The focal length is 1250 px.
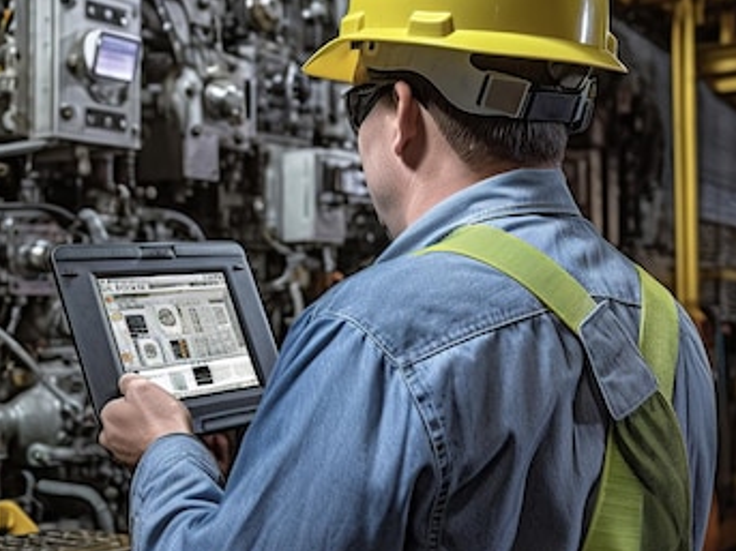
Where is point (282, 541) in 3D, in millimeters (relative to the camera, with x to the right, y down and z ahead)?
(-73, 225, 1057)

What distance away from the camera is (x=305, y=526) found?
3.46ft

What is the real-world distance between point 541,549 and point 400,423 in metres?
0.20

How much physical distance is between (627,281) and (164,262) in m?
0.79

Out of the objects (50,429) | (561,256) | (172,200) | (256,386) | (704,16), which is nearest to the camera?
(561,256)

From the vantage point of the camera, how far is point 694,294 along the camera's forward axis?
5.12 m

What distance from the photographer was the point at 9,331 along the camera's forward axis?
10.5 feet

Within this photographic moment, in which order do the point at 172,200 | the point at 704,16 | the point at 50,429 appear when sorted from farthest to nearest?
the point at 704,16
the point at 172,200
the point at 50,429

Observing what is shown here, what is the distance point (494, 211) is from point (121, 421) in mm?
492

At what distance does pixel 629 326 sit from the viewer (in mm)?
1290

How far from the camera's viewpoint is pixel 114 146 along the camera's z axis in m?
3.28

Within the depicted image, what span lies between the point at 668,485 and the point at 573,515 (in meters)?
0.15

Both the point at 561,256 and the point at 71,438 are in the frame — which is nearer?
the point at 561,256

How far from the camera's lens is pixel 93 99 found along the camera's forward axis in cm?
320

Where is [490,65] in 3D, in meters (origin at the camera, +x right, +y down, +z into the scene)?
(0.12, -0.21, 1.28)

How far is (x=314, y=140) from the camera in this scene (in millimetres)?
4608

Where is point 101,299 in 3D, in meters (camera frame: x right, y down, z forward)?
(-0.36, 0.03, 1.69)

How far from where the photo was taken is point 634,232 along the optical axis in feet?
20.9

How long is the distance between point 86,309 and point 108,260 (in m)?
0.16

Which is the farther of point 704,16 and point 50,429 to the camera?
point 704,16

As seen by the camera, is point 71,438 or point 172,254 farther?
point 71,438

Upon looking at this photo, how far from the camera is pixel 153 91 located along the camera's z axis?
12.2 ft

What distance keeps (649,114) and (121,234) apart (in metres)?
3.57
